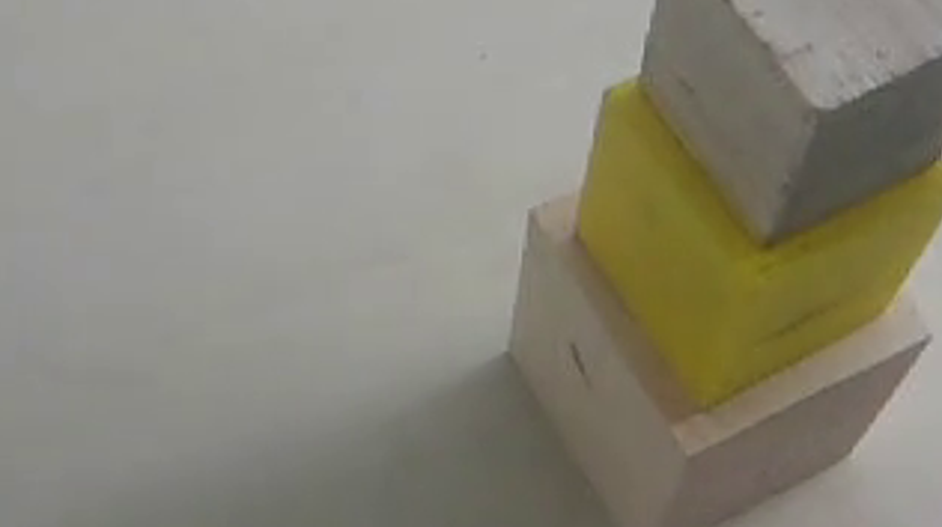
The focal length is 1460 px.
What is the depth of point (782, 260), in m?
0.31
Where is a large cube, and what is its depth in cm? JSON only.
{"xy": [824, 31], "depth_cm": 27.8}
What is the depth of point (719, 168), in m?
0.31
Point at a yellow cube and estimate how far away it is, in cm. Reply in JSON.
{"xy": [731, 308], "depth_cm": 32.3}
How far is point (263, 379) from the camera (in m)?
0.44
